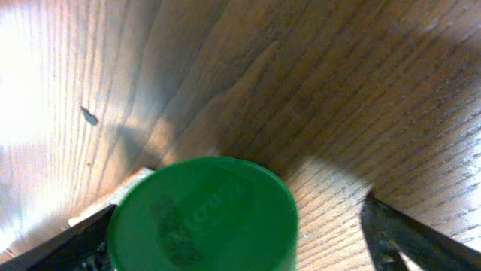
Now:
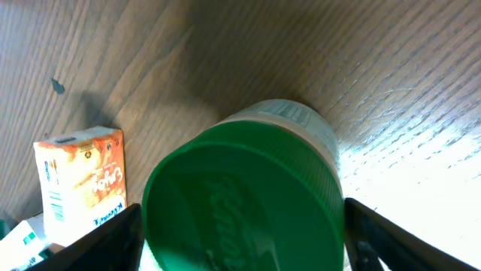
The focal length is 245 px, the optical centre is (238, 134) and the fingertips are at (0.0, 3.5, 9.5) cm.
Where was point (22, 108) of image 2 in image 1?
[59, 134]
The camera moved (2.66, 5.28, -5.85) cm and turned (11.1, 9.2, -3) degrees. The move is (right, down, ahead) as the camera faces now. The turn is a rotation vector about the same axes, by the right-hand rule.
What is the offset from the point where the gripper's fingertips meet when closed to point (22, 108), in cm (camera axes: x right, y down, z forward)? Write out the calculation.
Same point in image 1: (59, 134)
Lens distortion: small
Without the rotation = (59, 134) rotated by (-11.1, -9.2, 3) degrees = (-15, 174)
Parallax in y = 174 - 108 = 66 px
Pixels from centre = 174 - 134 = 40 px
Depth = (focal length * move down - pixels from centre * move ahead) / parallax = (245 * 5.28 - 40 * (-5.85)) / 66 = (1293.6 - (-234)) / 66 = 1527.6 / 66 = 23.1 cm
Right of the camera ≈ -20.7 cm
Down from the camera ≈ -2.5 cm
From the fingertips = (right, down, depth) - fingertips = (-20.7, -2.5, 23.1) - (0.0, 3.5, 9.5) = (-20.7, -6.0, 13.6) cm
Between the fingers? no
